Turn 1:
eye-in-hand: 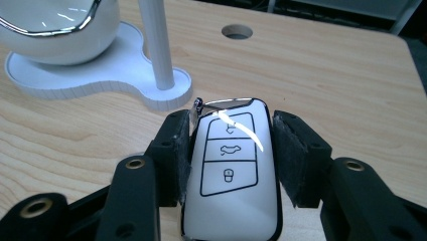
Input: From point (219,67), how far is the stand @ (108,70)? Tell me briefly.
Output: Around 5.4 in, point to point.
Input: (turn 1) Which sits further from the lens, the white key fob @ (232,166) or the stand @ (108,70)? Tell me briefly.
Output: The stand sits farther back.
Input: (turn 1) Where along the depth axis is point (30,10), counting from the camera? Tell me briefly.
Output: Approximately 10.0 in.
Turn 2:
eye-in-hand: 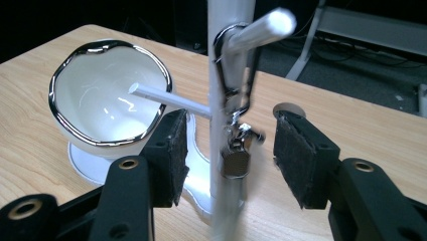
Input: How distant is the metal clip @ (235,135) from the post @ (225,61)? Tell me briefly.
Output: Best guess: 1.6 in.
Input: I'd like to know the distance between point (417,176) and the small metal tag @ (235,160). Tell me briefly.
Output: Close to 10.8 in.
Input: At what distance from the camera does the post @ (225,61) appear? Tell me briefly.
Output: Maybe 4.0 in.
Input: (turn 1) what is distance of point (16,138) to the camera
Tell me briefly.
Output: It's roughly 8.3 in from the lens.
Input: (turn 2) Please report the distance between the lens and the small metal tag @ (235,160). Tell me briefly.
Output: I'd estimate 4.8 in.
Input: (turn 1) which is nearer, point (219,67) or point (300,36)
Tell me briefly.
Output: Point (219,67) is in front.
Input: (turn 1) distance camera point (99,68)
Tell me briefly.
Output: It's 10.3 in away.
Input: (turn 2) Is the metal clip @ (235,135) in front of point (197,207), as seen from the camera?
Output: yes
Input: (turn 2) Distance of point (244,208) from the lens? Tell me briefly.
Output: It's 9.3 in away.
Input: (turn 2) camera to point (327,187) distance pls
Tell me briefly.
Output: About 2.9 in from the camera.
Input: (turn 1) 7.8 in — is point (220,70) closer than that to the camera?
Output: no
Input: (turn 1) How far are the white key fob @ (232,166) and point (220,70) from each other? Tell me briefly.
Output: I'd say 8.5 in.
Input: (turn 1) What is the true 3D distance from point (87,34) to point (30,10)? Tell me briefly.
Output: Best guess: 3.9 in.
